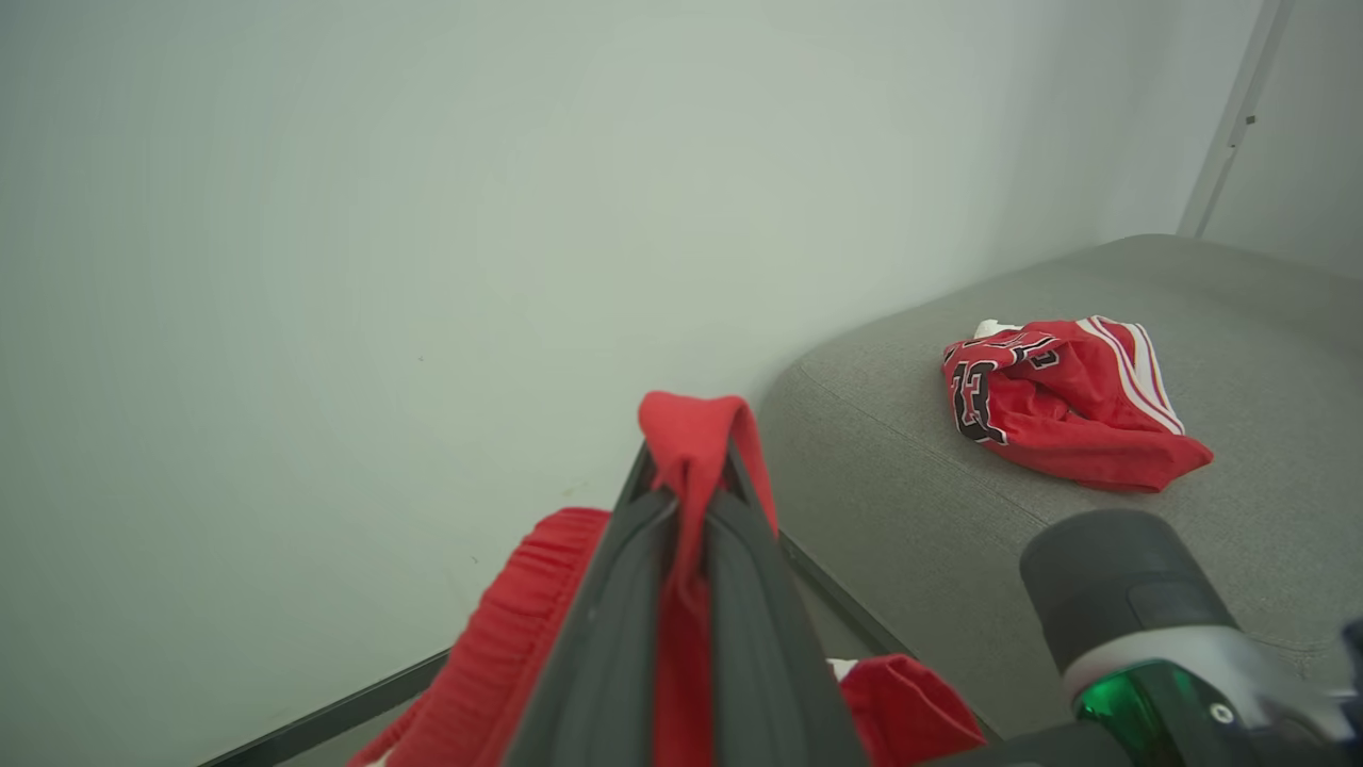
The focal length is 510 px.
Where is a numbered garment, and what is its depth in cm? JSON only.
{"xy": [1057, 397], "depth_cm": 43.6}
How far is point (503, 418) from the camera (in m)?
0.525
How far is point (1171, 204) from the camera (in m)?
1.165
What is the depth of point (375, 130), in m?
0.360
